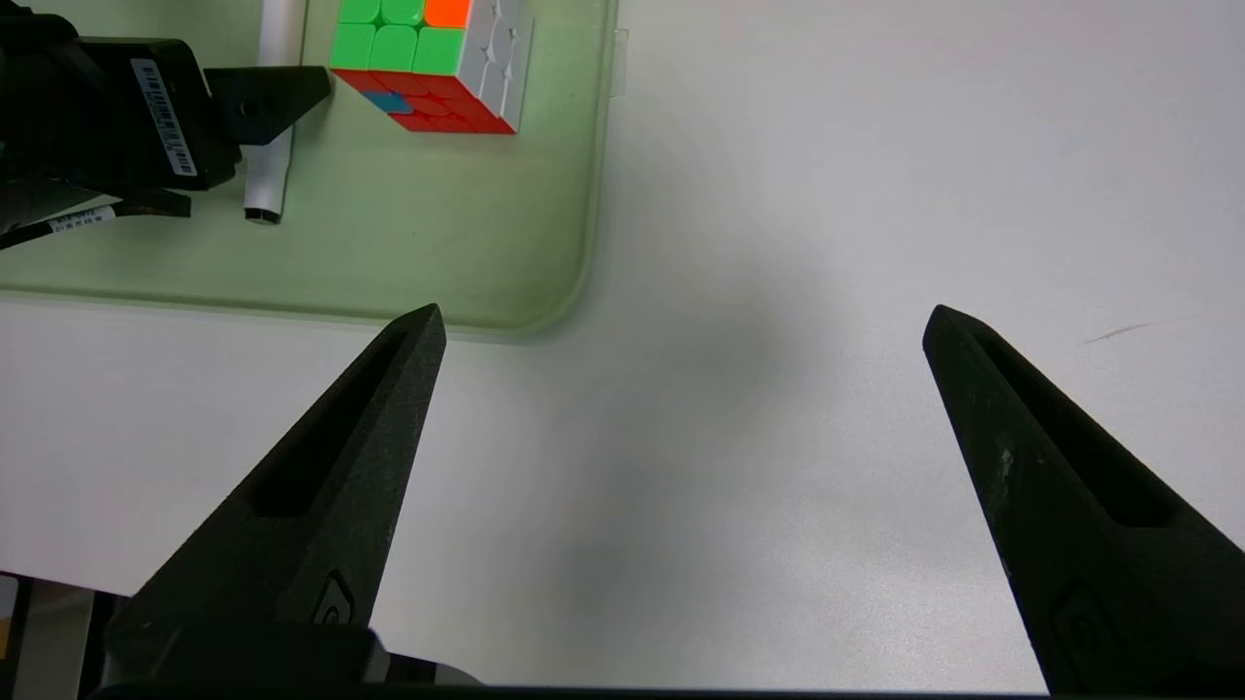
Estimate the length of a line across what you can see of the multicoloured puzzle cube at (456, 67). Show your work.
True size ≈ 8.0 cm
Edges: (330, 67), (527, 67)
Apparent size = 527 - 330 = 197 px
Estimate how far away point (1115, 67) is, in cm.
23.4
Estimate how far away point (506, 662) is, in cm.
26.3
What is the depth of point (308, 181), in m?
0.302
